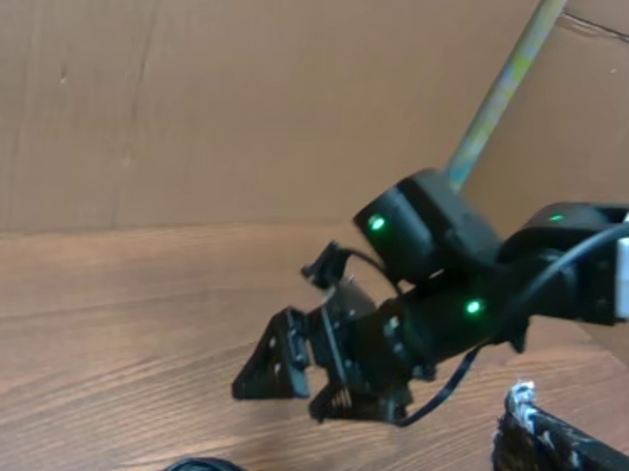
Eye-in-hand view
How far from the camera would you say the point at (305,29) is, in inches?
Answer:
30.7 in.
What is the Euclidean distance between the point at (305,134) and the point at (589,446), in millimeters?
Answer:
839 mm.
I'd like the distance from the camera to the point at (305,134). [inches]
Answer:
35.3 in.
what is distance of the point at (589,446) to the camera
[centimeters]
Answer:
8.1 cm.
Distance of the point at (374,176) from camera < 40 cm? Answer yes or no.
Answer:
No.
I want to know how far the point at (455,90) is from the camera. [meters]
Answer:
1.036 m.
